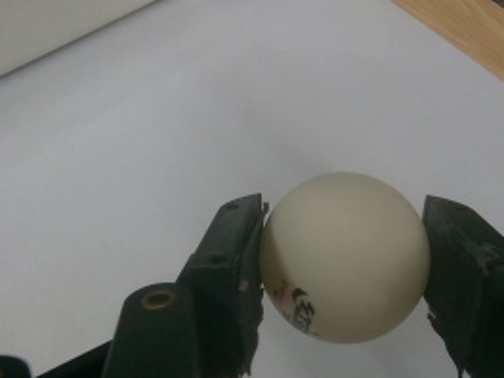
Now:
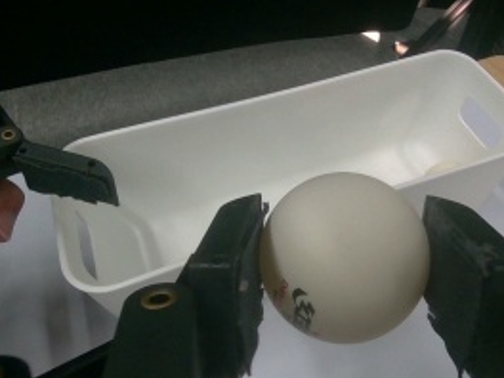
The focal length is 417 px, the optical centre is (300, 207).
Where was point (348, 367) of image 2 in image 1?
[60, 143]
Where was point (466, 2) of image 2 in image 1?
out of view
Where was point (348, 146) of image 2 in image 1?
out of view
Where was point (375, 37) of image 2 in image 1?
out of view
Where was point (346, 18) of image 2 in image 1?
out of view
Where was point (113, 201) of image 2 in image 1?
out of view
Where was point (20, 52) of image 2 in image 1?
out of view
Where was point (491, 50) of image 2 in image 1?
out of view
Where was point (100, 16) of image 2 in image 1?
out of view
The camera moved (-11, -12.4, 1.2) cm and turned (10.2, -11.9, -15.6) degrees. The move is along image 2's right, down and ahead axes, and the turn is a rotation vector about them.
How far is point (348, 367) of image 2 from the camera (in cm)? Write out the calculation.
In image 1: (60, 143)
Lens distortion: small
Without the rotation = (60, 143) rotated by (-10.2, 11.9, 15.6) degrees = (180, 175)
Shift in y = 175 − 367 = -192 px
Pixels from centre = 175 − 207 = -32 px
Depth = (focal length × move down − pixels from centre × move ahead) / shift = (417 × (-12.4) − (-32) × 1.2) / (-192) = (-5170.8 − (-38.4)) / (-192) = -5132.4 / (-192) = 26.7 cm
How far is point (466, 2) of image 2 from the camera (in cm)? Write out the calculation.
In image 1: out of view, so can't triangulate
Depth by eye ≈ 123.6 cm
